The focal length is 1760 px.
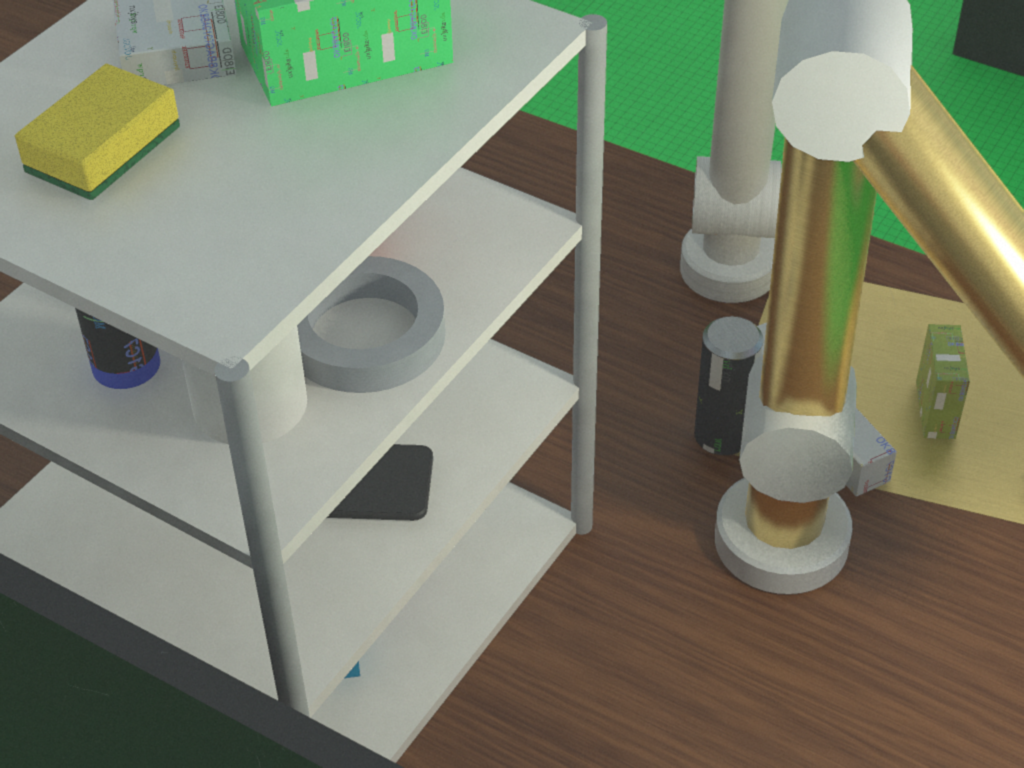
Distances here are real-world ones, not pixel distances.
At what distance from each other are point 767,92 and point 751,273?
232mm

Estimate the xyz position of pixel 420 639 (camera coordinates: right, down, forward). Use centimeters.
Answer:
(-7.6, 21.3, 147.0)

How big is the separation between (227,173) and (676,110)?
2.012m

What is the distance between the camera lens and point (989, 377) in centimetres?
168.9

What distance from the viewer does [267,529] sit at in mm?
1050

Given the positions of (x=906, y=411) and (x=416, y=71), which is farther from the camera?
(x=906, y=411)

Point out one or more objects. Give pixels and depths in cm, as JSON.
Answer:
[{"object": "sponge", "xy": [98, 131], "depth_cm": 106.2}]

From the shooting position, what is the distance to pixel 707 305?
5.790 feet

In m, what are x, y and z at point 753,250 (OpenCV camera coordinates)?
(0.240, -0.132, 1.748)

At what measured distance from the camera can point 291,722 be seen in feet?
2.846

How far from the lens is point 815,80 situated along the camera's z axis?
1.141m

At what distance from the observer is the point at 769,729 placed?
1420mm

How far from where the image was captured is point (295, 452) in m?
1.153

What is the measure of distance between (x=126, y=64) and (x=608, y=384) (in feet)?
2.263

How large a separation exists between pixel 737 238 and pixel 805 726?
0.519 m

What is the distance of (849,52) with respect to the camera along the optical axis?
1122 millimetres

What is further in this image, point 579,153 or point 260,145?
point 579,153

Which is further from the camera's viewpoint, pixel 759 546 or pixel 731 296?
pixel 731 296
